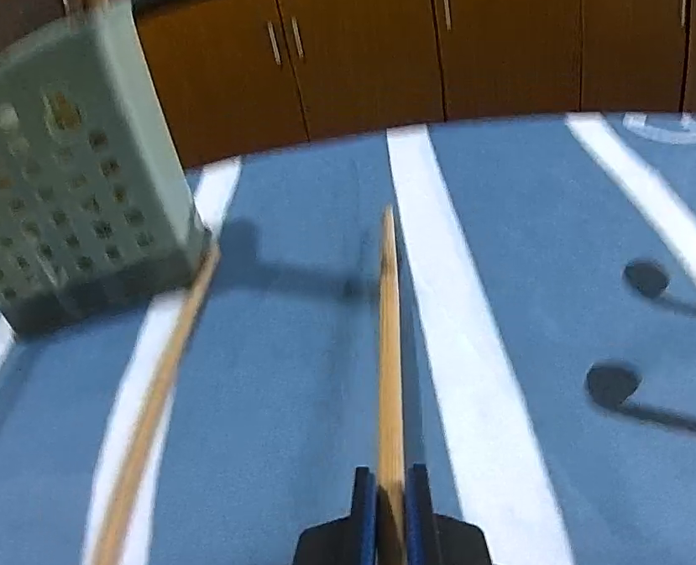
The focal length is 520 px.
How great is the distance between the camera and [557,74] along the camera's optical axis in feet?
4.35

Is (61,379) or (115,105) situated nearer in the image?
(115,105)

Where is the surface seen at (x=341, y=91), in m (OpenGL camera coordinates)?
(-0.025, 0.517, -1.331)

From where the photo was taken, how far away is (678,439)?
14.1 centimetres

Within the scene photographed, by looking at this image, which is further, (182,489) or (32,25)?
(32,25)

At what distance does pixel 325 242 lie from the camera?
0.27 m

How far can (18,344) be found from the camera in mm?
259

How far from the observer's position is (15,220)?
0.713 ft

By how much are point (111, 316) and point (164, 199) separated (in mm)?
73

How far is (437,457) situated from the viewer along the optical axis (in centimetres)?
15.7

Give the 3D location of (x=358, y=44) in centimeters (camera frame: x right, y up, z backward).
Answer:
(1.8, 62.7, -125.5)

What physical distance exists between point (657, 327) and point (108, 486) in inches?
8.90

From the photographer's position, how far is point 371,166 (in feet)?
1.07

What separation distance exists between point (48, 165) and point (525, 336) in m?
0.22

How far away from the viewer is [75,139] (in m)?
0.20

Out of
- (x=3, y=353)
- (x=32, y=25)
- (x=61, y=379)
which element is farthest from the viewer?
(x=32, y=25)

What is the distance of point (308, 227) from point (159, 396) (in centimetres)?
12.5

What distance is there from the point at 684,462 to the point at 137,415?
0.21m

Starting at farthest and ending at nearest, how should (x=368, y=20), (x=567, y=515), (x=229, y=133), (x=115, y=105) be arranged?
(x=229, y=133) → (x=368, y=20) → (x=115, y=105) → (x=567, y=515)

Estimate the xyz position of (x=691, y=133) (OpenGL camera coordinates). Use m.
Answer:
(0.258, 0.126, -0.323)

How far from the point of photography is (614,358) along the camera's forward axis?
173mm

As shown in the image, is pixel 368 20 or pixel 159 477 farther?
pixel 368 20

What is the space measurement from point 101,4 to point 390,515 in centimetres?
21.0
